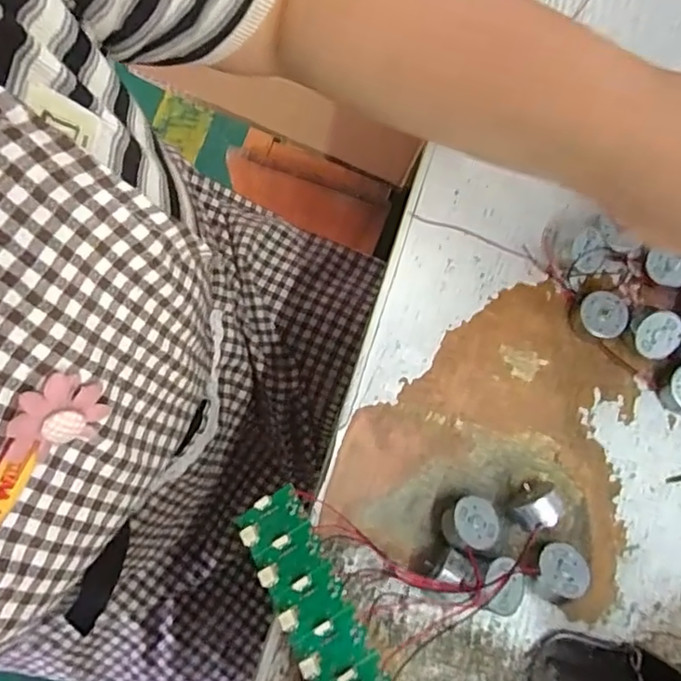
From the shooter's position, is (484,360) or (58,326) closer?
(58,326)

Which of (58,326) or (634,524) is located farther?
(634,524)

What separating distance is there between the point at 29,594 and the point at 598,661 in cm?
24.6

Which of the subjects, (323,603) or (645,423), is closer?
(323,603)

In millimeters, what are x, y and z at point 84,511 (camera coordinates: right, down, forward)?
(-108, 72, 251)

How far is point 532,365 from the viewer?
29.7cm

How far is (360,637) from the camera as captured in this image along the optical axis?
24.5cm

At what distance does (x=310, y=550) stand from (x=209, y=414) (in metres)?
0.14

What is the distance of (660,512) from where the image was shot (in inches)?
11.28

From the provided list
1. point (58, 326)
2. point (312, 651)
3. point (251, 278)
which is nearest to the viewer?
point (58, 326)

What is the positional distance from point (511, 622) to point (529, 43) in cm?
24.5

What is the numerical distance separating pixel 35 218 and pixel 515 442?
9.02 inches

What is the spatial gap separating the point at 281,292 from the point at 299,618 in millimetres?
245

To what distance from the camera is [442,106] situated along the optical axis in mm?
242

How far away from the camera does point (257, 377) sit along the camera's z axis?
0.43 meters

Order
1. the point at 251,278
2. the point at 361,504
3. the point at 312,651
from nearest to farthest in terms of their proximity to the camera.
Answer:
the point at 312,651, the point at 361,504, the point at 251,278

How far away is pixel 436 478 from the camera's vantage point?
28.7 centimetres

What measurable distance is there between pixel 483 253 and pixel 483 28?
0.12 metres

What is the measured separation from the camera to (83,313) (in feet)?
0.70

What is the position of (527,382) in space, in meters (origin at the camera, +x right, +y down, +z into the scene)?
(0.094, 0.021, 0.297)

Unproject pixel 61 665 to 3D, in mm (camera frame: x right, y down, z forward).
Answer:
(-210, 244, 453)

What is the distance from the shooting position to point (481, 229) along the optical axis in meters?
0.31

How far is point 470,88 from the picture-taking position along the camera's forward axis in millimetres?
225
